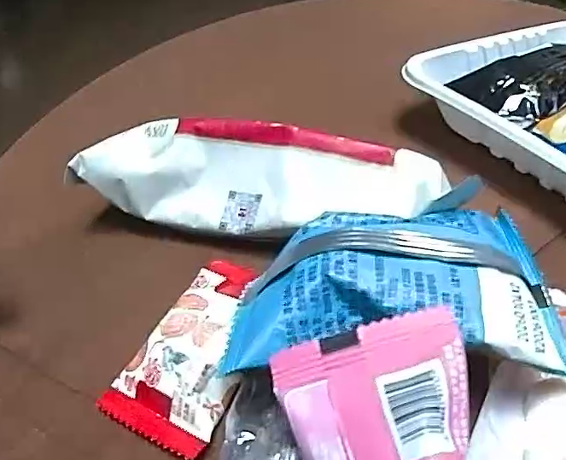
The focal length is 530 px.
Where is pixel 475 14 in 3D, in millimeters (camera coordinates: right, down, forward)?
(151, -195, 405)

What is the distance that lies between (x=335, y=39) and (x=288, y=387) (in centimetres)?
30.5

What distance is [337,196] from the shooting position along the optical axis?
0.619 feet

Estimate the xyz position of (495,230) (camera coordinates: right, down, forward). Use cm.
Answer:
(6.5, -0.1, 15.3)

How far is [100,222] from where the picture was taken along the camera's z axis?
0.802ft

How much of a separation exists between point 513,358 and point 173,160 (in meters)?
0.152

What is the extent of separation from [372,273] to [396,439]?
0.154ft

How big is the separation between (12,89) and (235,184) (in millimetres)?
1829

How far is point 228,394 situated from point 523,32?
294 millimetres

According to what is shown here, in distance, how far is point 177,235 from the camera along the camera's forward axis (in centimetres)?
22.8

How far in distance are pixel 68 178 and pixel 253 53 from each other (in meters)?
0.185

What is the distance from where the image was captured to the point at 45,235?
0.247 metres

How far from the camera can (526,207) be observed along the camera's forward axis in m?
0.209

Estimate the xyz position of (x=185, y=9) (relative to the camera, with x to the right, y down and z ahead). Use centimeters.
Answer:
(-39.5, -82.8, 181.8)

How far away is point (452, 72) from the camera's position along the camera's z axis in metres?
0.277

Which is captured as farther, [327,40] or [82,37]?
[82,37]

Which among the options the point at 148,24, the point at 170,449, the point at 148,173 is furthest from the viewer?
the point at 148,24

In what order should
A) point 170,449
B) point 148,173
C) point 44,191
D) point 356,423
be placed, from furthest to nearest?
point 44,191 → point 148,173 → point 170,449 → point 356,423

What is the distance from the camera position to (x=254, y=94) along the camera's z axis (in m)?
0.316

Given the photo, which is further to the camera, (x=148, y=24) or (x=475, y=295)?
(x=148, y=24)

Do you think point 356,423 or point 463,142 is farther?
point 463,142

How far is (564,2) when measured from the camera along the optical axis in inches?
59.67

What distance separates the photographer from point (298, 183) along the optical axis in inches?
7.72
